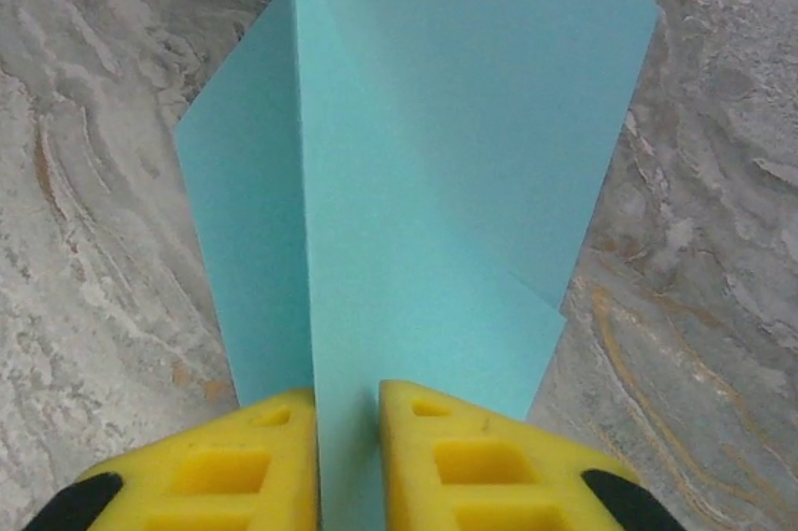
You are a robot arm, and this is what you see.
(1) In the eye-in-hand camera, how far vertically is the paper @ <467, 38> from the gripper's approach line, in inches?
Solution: up by 1.9 inches
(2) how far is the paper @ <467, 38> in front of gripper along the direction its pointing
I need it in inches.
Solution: ~2.6 inches
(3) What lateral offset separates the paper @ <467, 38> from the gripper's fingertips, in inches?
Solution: right by 1.1 inches
